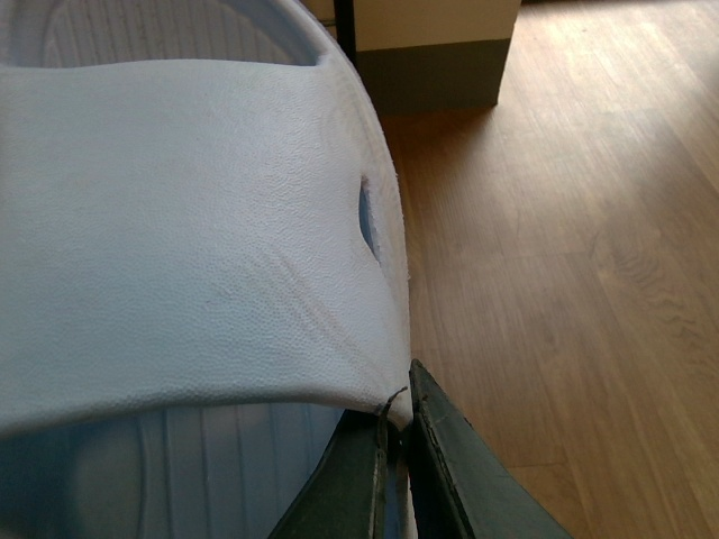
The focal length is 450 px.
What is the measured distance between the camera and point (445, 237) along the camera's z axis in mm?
621

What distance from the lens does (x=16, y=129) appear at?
8.3 centimetres

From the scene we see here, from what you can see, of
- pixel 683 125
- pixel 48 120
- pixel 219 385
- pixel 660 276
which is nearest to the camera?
pixel 219 385

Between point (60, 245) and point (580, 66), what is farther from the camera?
point (580, 66)

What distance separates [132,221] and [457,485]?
0.064m

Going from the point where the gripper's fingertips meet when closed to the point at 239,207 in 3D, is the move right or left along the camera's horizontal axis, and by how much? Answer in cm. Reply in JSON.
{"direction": "left", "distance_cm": 2.7}

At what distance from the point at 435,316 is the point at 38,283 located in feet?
1.672

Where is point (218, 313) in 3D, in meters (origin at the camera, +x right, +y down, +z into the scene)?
(-0.020, 0.006, 0.065)

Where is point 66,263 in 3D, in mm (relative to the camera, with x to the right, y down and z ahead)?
(-44, -2, 67)

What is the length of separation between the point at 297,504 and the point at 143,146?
6.4cm

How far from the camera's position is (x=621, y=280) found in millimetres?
563

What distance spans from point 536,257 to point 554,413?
0.686ft

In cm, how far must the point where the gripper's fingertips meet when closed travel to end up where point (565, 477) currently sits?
42.8

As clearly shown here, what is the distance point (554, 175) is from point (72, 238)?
708mm

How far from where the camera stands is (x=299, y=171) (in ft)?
0.267

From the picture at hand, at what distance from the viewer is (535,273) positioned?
57.8cm

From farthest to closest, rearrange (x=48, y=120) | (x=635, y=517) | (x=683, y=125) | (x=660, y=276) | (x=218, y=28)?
(x=683, y=125), (x=660, y=276), (x=635, y=517), (x=218, y=28), (x=48, y=120)

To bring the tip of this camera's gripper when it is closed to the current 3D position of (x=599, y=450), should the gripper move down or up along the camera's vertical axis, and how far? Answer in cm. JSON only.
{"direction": "down", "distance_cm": 15.6}

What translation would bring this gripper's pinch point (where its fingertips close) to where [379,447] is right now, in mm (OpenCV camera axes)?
(-5, 4, -31)

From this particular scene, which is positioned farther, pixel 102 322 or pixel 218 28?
pixel 218 28

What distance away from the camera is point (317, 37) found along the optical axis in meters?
0.108

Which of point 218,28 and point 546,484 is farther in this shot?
point 546,484

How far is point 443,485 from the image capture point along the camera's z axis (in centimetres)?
6.6

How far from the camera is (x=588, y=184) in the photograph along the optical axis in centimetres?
66.0

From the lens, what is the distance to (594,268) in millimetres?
576

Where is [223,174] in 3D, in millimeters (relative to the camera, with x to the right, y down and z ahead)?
(-23, -17, 75)
